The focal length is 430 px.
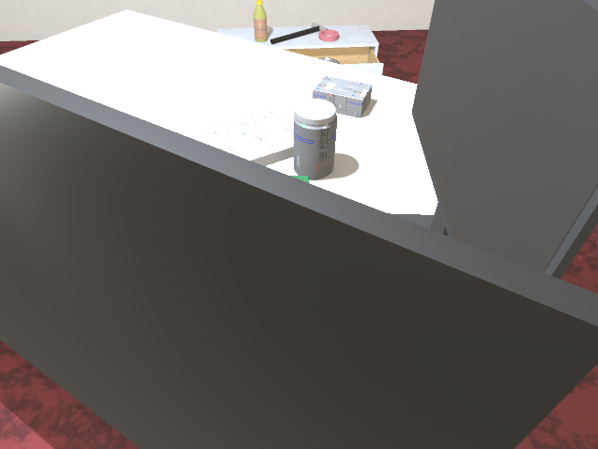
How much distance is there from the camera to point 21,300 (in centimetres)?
88.9

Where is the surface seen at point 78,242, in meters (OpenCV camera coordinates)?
(-0.249, 0.020, 0.487)

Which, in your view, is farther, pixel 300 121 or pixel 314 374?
pixel 300 121

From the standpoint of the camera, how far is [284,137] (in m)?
0.945

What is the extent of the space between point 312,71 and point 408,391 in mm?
1098

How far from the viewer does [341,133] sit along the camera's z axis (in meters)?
1.006

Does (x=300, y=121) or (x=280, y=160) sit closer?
(x=300, y=121)

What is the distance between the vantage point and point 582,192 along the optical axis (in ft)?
0.971

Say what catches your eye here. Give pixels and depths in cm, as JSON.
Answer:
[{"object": "jar", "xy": [314, 138], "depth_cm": 80.5}, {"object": "box", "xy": [345, 95], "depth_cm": 103.7}, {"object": "monitor", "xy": [540, 117], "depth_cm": 35.4}]

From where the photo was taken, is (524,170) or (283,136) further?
(283,136)

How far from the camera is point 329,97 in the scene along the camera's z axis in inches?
41.43

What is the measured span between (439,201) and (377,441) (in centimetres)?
35.8

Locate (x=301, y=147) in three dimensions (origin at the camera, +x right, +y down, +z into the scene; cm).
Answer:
(0.6, -14.8, 83.0)

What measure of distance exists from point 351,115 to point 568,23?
2.477ft

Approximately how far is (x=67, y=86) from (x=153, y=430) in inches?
35.98

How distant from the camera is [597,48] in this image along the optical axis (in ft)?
0.935

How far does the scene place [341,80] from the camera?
1095 millimetres

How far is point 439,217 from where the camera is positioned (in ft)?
2.140
